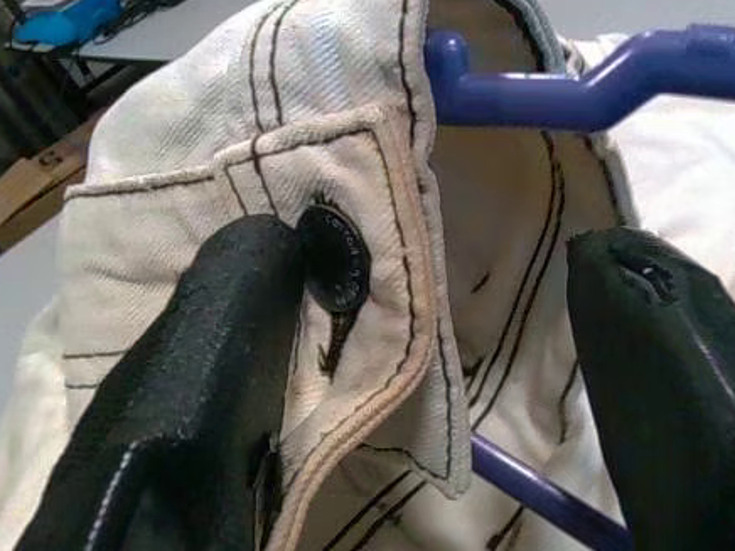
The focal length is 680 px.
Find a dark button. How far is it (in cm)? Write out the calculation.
Location: (336, 256)
Edges: (327, 206), (343, 310)
Size in pixels = sqrt((343 - 327)^2 + (310 - 206)^2) = 105 px
True size ≈ 1.5 cm
Distance = focal length * true size / size in pixels = 680 * 1.5 / 105 = 9.7 cm
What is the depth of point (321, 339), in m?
0.096
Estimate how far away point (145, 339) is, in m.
0.070
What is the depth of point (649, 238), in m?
0.090
